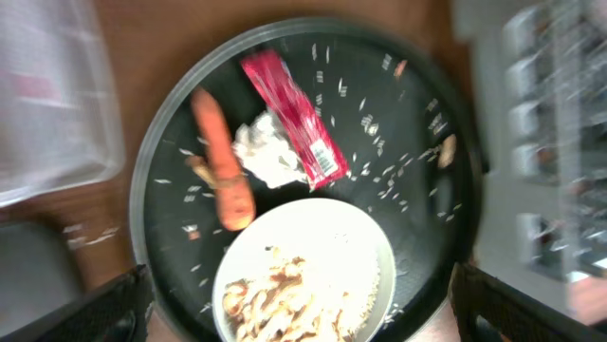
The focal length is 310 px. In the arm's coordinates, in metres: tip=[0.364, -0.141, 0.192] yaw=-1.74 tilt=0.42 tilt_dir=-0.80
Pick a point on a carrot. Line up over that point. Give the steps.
Carrot: pixel (232, 189)
Where the gripper would land: (249, 183)
Gap right in the picture ≈ -0.015 m
Gap up in the picture ≈ -0.004 m
Picture right, in the arm's axes = (cos(yaw), sin(yaw)) = (cos(-1.74), sin(-1.74)) = (-0.168, -0.986)
Picture up, in the arm's axes = (-sin(yaw), cos(yaw)) = (0.986, -0.168)
Move = gap right × picture right + gap up × picture up = -0.015 × (-0.168, -0.986) + (-0.004) × (0.986, -0.168) = (-0.001, 0.015) m
Goal = tip + move = (0.364, -0.141) + (-0.001, 0.015) = (0.363, -0.126) m
Length of the move = √((-0.001)² + 0.015²) = 0.015 m
Already lined up (within 0.02 m)? 0.015 < 0.02, so yes
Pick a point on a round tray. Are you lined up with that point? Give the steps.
Round tray: pixel (427, 213)
Where the gripper would land: (249, 183)
Gap right in the picture ≈ 0.202 m
Gap up in the picture ≈ -0.045 m
Picture right, in the arm's axes = (cos(yaw), sin(yaw)) = (cos(-1.74), sin(-1.74)) = (-0.168, -0.986)
Picture up, in the arm's axes = (-sin(yaw), cos(yaw)) = (0.986, -0.168)
Move = gap right × picture right + gap up × picture up = 0.202 × (-0.168, -0.986) + (-0.045) × (0.986, -0.168) = (-0.078, -0.192) m
Goal = tip + move = (0.364, -0.141) + (-0.078, -0.192) = (0.286, -0.333) m
Length of the move = √((-0.078)² + (-0.192)²) = 0.207 m
Lined up (within 0.02 m)? 0.207 ≥ 0.02, so no
